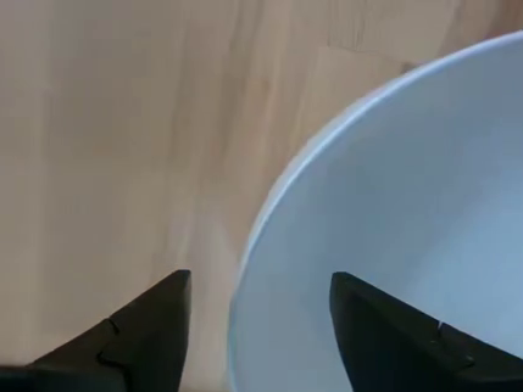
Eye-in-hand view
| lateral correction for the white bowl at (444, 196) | Right: 67mm. |
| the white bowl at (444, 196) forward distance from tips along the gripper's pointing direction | 41mm. |
